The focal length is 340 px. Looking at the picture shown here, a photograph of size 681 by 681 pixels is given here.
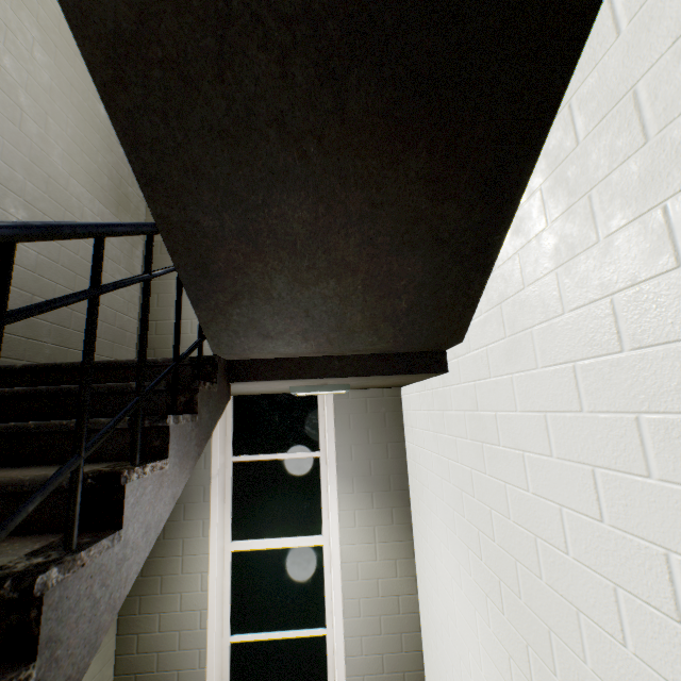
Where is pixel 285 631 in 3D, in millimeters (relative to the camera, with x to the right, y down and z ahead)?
(-569, 3023, 3537)

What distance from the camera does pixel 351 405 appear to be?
384 centimetres

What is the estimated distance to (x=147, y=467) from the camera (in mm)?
1247

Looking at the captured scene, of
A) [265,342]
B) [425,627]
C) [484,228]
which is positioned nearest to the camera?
[484,228]

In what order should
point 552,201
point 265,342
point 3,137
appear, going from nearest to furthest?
point 552,201 < point 265,342 < point 3,137

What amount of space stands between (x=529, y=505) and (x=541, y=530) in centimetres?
10

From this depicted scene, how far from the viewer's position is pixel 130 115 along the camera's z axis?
1.11 meters

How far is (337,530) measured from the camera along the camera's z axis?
3562mm

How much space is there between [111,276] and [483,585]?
13.4ft

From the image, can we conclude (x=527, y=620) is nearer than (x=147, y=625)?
Yes

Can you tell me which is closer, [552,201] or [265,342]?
[552,201]

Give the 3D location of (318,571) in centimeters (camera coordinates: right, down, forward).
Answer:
(-23, 249, 367)

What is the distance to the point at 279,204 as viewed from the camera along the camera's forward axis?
1.36m

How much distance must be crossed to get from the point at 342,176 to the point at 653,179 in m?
0.92

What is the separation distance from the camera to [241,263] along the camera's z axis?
5.10 feet

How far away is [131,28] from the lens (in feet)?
3.13

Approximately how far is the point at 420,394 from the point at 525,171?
6.85 ft

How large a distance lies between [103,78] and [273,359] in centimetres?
160

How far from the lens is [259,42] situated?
990 millimetres

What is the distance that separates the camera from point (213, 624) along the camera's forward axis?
336cm

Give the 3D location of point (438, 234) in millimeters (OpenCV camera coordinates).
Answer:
(434, -467, 1503)

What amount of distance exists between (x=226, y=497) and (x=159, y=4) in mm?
3953

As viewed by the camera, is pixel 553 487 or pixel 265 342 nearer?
pixel 553 487
